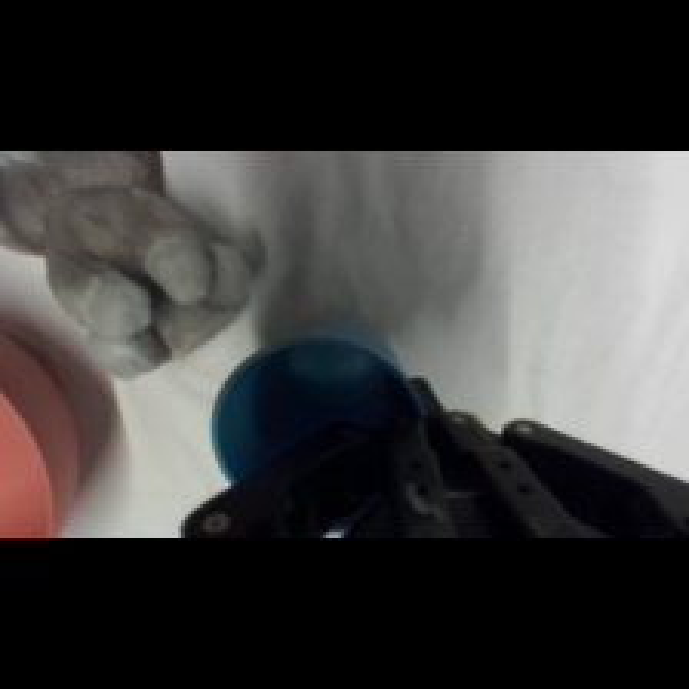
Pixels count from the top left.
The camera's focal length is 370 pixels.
Of the two, the spot at pixel (573, 244) and the spot at pixel (38, 407), the one nearest the camera is the spot at pixel (38, 407).
The spot at pixel (622, 250) sits 21.3 cm from the camera.
The spot at pixel (382, 176) is at a depth of 19.4 cm.
